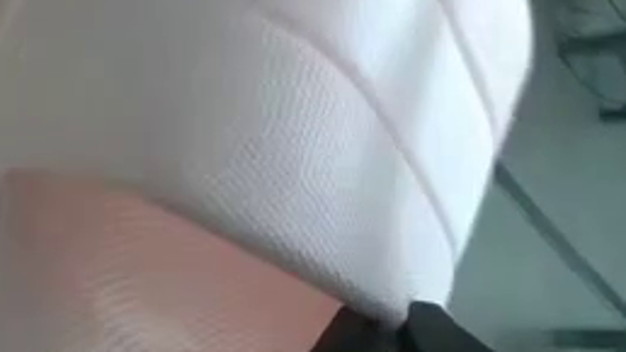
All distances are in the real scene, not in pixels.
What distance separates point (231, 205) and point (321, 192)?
0.014 meters

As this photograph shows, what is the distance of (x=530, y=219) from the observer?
2715mm

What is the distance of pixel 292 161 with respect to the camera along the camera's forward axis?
0.119 m

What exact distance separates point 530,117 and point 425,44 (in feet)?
9.044

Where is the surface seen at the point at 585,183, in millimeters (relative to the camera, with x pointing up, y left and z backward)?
(-30, -1108, -3180)

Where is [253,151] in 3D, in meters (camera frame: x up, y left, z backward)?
(0.004, 0.009, -0.117)

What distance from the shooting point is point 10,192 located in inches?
4.58

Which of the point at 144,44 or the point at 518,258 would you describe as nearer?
the point at 144,44

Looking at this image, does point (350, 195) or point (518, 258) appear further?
point (518, 258)

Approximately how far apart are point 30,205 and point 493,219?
2455mm

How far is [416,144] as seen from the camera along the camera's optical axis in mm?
136

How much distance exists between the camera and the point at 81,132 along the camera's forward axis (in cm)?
11.6

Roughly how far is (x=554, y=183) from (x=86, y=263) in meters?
2.952

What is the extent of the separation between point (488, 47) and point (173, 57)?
2.55 inches

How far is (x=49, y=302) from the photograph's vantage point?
118 mm

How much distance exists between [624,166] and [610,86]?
1.331 feet

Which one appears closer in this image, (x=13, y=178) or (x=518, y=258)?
(x=13, y=178)

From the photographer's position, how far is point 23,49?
0.400ft

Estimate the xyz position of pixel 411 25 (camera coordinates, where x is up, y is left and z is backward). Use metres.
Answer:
(0.026, -0.017, -0.137)

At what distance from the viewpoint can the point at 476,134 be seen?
0.497 feet

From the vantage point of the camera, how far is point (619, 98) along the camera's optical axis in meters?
3.505
